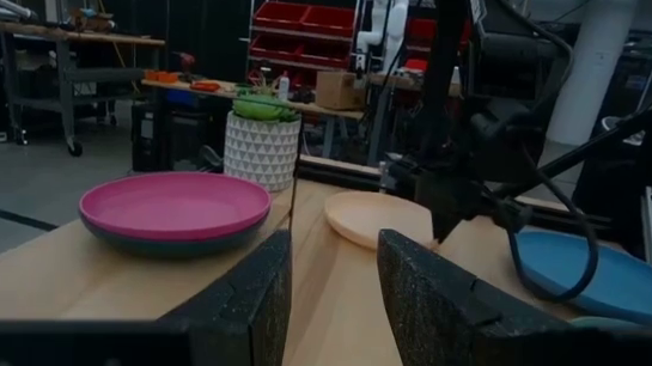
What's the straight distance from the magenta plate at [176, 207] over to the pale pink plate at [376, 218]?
About 31 centimetres.
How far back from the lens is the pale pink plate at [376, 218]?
About 62 centimetres.
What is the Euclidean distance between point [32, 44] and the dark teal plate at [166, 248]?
About 428 centimetres.
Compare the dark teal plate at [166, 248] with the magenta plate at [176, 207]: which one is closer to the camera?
The dark teal plate.
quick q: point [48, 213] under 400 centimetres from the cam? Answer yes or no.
Yes.
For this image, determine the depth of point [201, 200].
About 49 centimetres.
